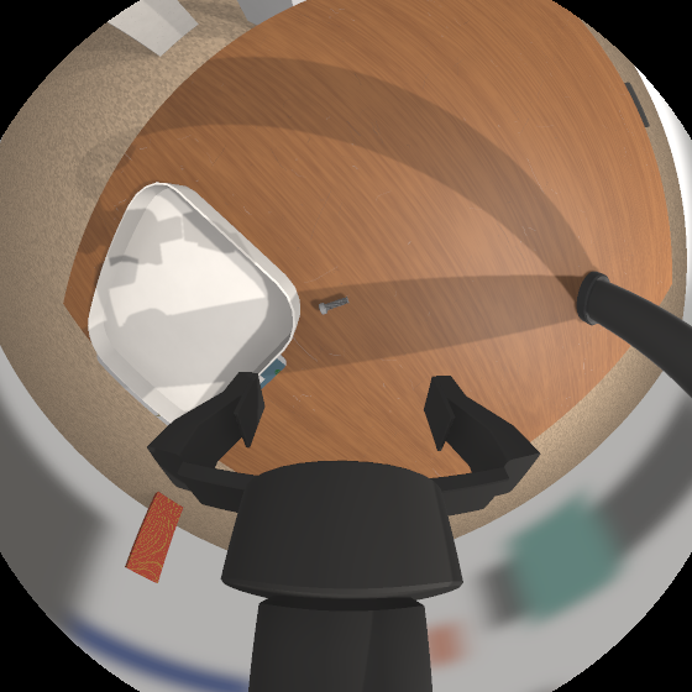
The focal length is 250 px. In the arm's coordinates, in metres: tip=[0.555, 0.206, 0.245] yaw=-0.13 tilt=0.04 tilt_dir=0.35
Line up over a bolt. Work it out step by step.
Bolt: pixel (333, 305)
Going straight down, the gripper lands at: (340, 297)
Gap right in the image ≈ -0.008 m
Gap up in the image ≈ -0.007 m
Image right, in the arm's axes = (cos(yaw), sin(yaw)) = (cos(-0.13), sin(-0.13)) = (0.992, -0.130)
Image up, in the arm's axes = (-sin(yaw), cos(yaw)) = (0.130, 0.992)
Move = gap right × image right + gap up × image up = -0.008 × (0.992, -0.130) + (-0.007) × (0.130, 0.992) = (-0.009, -0.006) m
New position = tip + move = (0.555, 0.206) + (-0.009, -0.006) = (0.546, 0.200) m
Distance to move = √((-0.009)² + (-0.006)²) = 0.011 m
Lined up already (within 0.02 m)? 0.011 < 0.02, so yes
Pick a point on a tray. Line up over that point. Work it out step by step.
Tray: pixel (187, 302)
Going straight down, the gripper lands at: (340, 297)
Gap right in the image ≈ -0.188 m
Gap up in the image ≈ 0.001 m
Image right, in the arm's axes = (cos(yaw), sin(yaw)) = (cos(-0.13), sin(-0.13)) = (0.992, -0.130)
Image up, in the arm's axes = (-sin(yaw), cos(yaw)) = (0.130, 0.992)
Move = gap right × image right + gap up × image up = -0.188 × (0.992, -0.130) + 0.001 × (0.130, 0.992) = (-0.186, 0.025) m
New position = tip + move = (0.555, 0.206) + (-0.186, 0.025) = (0.369, 0.231) m
Distance to move = √((-0.186)² + 0.025²) = 0.188 m
Lined up already (within 0.02 m)? 0.188 ≥ 0.02, so no
